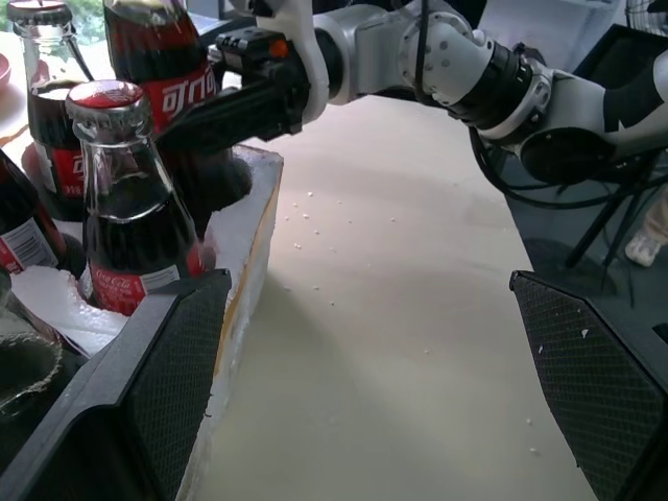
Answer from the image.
[request] From this vantage point, how far off is pixel (320, 479)? No need to be exact.
[reply] About 9 inches.
[request] Pixel (589, 401) is how far from the camera? No need to be exact.
[reply] About 3 inches.
[request] What's the depth of pixel (385, 479) in this frame? No need to be exact.
[reply] About 9 inches.
